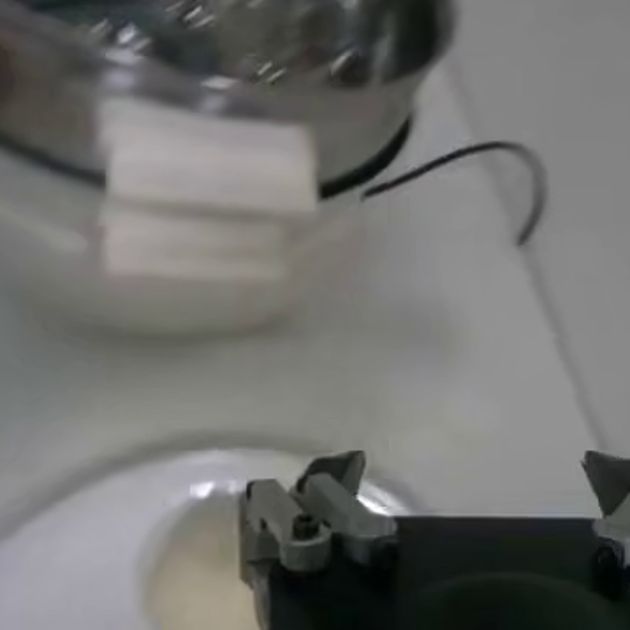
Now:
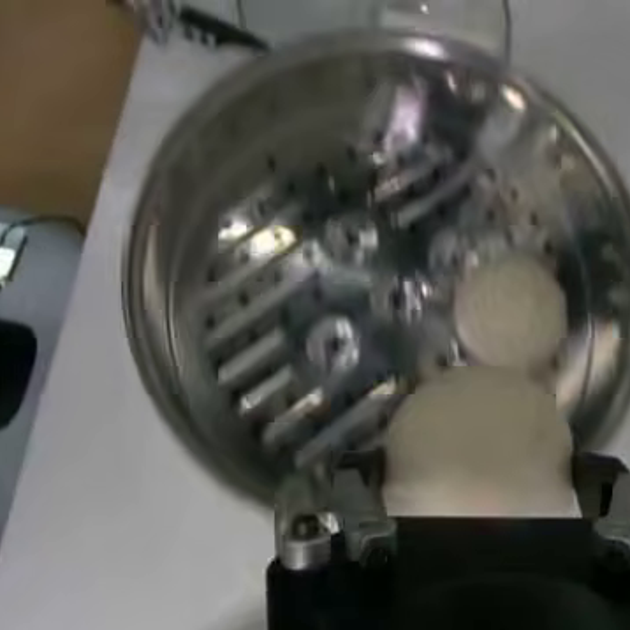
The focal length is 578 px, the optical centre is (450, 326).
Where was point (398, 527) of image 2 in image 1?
on the gripper
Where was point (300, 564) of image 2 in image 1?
on the gripper
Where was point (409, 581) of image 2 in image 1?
on the gripper
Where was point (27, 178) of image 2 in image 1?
out of view
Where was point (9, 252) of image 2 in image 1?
out of view
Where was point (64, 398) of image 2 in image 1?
out of view
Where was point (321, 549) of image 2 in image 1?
on the gripper
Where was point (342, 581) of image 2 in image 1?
on the gripper
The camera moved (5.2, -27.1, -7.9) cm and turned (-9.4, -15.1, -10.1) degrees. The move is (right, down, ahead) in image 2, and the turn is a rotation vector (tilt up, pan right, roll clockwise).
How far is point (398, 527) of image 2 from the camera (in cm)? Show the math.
Match in image 1: it moves with the camera, so can't triangulate
Estimated depth ≈ 16.0 cm
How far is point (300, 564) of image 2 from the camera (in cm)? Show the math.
Match in image 1: it moves with the camera, so can't triangulate
Estimated depth ≈ 14.1 cm
